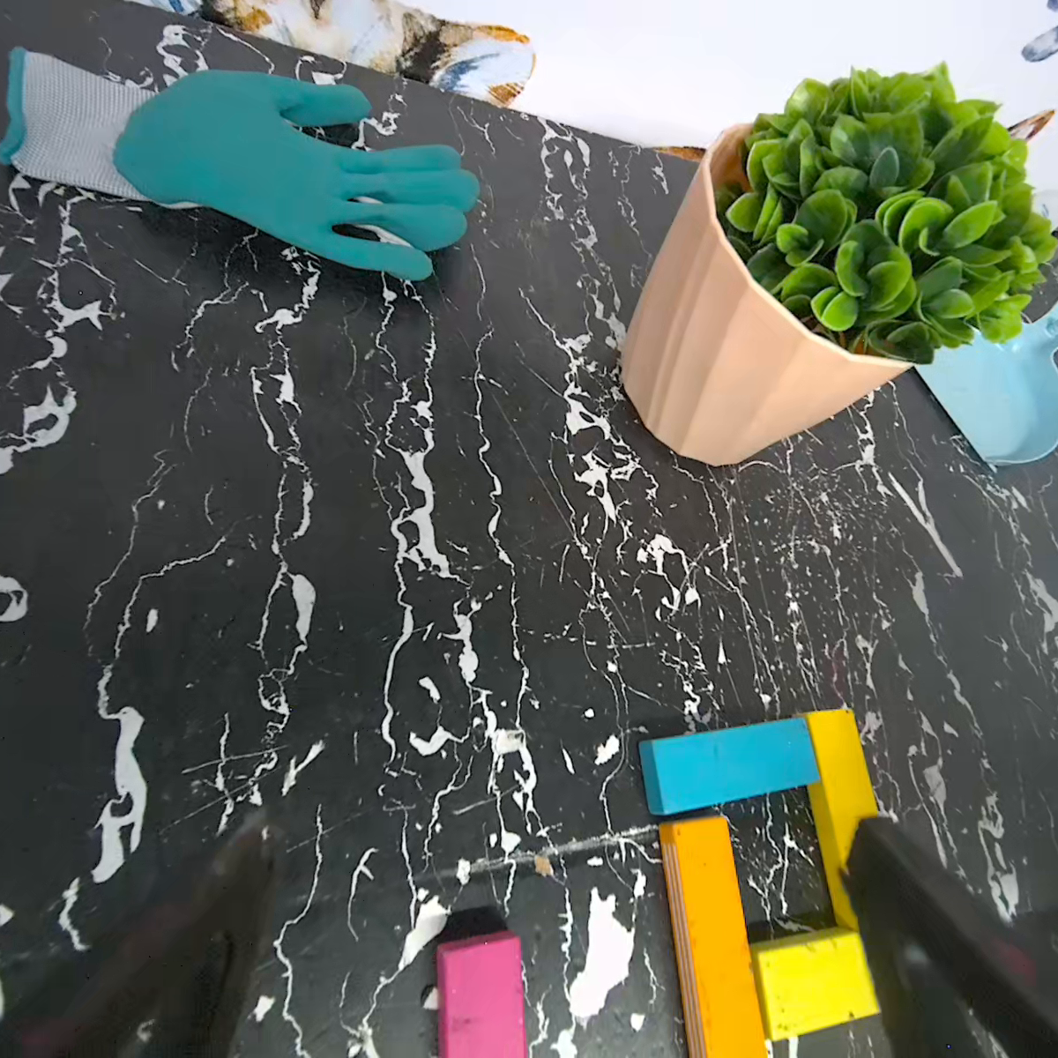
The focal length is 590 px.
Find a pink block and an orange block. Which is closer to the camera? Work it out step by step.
Pink block: at (483, 1011), depth ≈ 20.9 cm
Orange block: at (706, 912), depth ≈ 24.8 cm
Comparison: 20.9 < 24.8
Answer: pink block
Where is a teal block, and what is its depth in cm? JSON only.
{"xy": [706, 769], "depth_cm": 27.2}
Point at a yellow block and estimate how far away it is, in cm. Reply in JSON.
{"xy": [812, 967], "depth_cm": 25.3}
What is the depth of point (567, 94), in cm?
46.0
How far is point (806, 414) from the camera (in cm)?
29.4
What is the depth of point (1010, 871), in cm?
32.7
